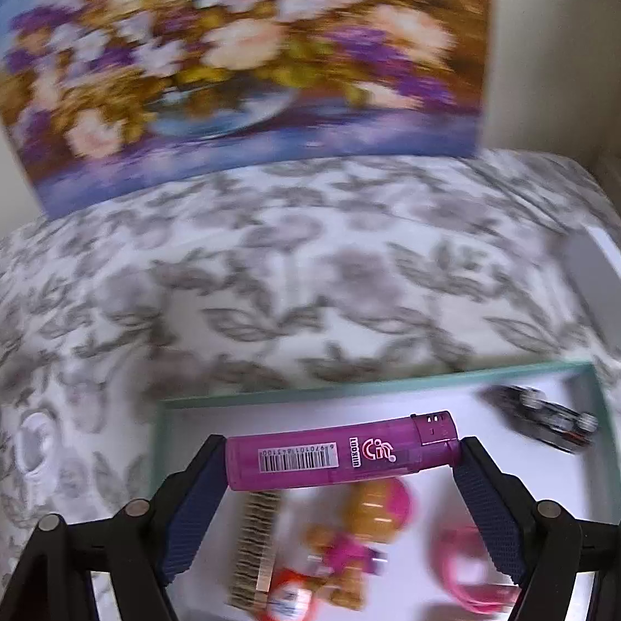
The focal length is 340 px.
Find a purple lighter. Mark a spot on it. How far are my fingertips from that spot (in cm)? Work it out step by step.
Where the fingertips would meet: at (341, 439), depth ≈ 12.9 cm
Purple lighter: at (319, 457), depth ≈ 10.8 cm
Forward = object depth − fingertip depth = 10.8 − 12.9 = -2.1 cm
Right of the fingertips ≈ -0.8 cm
Down from the fingertips ≈ 0.0 cm
Distance = √(forward² + right² + down²) = √((-2.1)² + (-0.8)² + 0.0²) = 2.2 cm
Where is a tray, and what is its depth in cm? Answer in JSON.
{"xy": [408, 619], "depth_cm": 15.2}
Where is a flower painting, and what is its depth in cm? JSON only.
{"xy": [392, 83], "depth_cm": 25.9}
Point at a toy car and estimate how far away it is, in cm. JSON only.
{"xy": [567, 429], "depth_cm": 16.9}
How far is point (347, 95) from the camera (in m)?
0.27
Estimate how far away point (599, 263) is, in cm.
21.5
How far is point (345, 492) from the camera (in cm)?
19.0
